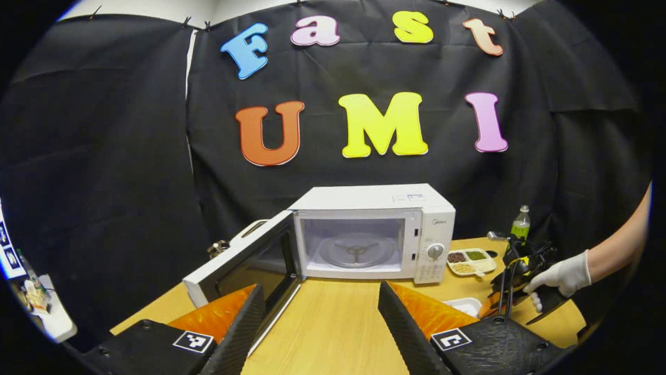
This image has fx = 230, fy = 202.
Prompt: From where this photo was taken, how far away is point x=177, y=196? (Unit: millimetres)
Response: around 805 mm

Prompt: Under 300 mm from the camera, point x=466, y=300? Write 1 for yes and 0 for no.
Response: 0

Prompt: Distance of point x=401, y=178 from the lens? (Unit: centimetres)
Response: around 85.3 cm

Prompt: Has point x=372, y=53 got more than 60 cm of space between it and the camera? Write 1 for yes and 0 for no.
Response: 1

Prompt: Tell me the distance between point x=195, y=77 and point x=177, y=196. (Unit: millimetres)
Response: around 657 mm

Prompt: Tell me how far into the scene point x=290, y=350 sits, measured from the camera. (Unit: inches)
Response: around 12.5 in

